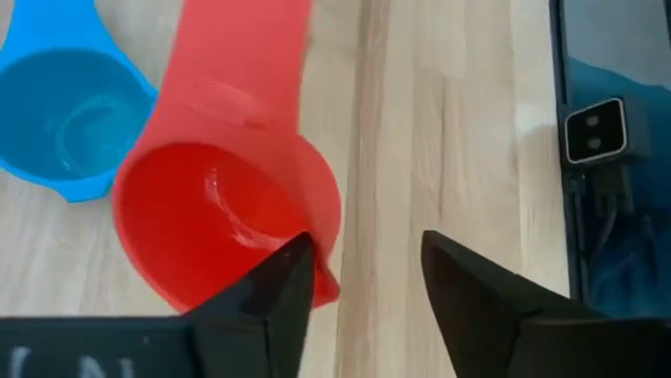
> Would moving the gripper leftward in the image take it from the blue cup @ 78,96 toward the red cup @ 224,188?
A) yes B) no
B) no
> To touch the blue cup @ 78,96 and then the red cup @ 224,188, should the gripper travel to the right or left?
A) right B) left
A) right
